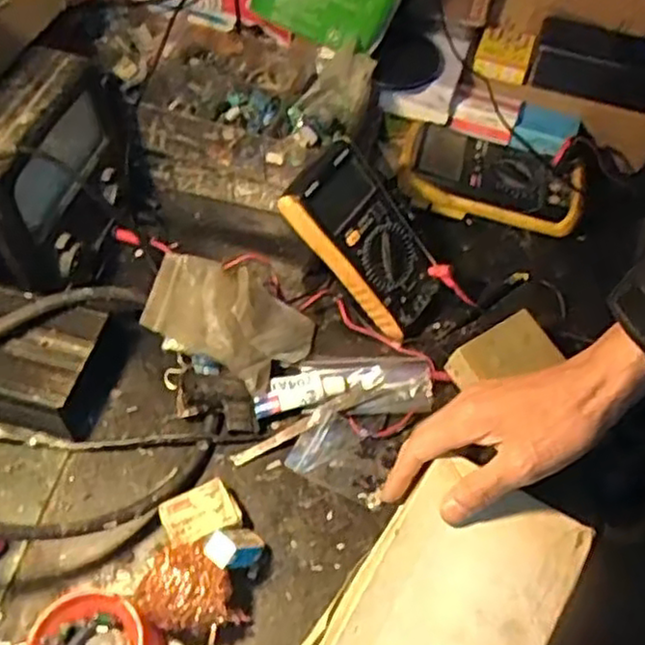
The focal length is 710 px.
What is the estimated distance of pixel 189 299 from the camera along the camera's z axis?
23.22 inches

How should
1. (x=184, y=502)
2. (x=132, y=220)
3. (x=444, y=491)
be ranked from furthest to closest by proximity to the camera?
(x=132, y=220) → (x=184, y=502) → (x=444, y=491)

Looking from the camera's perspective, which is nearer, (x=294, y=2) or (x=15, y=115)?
(x=15, y=115)

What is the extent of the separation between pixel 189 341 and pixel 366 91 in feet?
1.035

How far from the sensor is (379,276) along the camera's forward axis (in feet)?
2.090

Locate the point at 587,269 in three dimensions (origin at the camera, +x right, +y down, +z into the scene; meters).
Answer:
(0.265, -0.052, 0.717)

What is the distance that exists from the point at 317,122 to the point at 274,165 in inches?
2.34

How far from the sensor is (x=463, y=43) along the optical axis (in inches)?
30.46

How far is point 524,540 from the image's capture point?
17.86 inches

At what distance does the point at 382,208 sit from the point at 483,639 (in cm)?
36.7

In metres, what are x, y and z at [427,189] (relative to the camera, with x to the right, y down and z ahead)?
(0.107, -0.134, 0.735)

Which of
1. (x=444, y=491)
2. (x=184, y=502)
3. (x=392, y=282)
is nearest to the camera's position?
(x=444, y=491)

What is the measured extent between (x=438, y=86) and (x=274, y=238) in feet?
0.743

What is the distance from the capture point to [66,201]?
0.621 meters

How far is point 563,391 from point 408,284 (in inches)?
9.48

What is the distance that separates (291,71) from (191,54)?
0.101 metres

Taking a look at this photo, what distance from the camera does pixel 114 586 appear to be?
533 mm

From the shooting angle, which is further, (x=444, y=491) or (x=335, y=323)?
(x=335, y=323)

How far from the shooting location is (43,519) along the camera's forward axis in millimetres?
563

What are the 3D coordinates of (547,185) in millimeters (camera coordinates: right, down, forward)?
(227, -137, 731)

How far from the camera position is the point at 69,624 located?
0.485 meters

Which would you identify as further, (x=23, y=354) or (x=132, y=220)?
(x=132, y=220)

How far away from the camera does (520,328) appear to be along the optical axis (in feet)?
2.054
